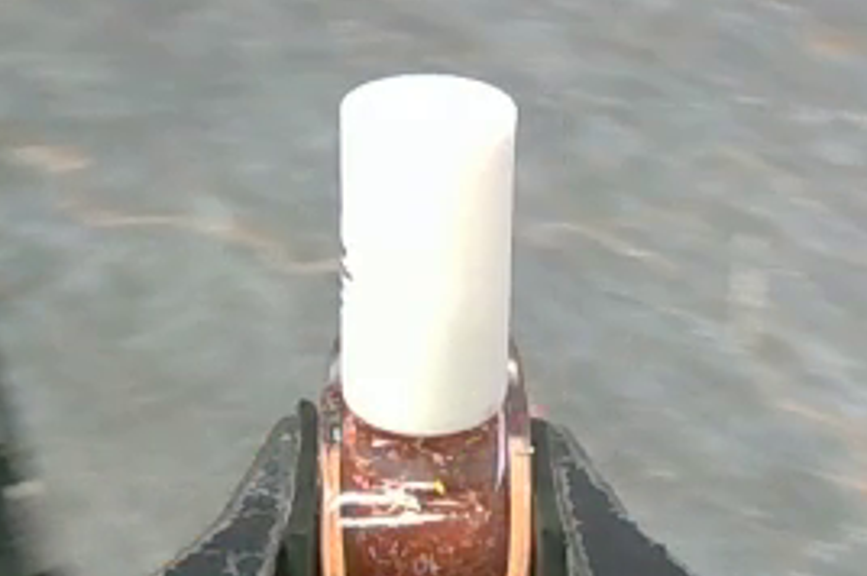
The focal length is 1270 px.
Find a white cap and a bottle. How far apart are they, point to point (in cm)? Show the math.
White cap: at (428, 144), depth ≈ 10.5 cm
Bottle: at (428, 422), depth ≈ 11.8 cm
Difference in the image plane ≈ 2.5 cm
Depth difference = 11.8 - 10.5 = 1.3 cm
Straight-line distance = sqrt(difference in the image plane^2 + depth difference^2) = sqrt(2.5^2 + 1.3^2) = 2.8 cm
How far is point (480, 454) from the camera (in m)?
0.119
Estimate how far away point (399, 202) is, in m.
0.108
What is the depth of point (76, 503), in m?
0.509
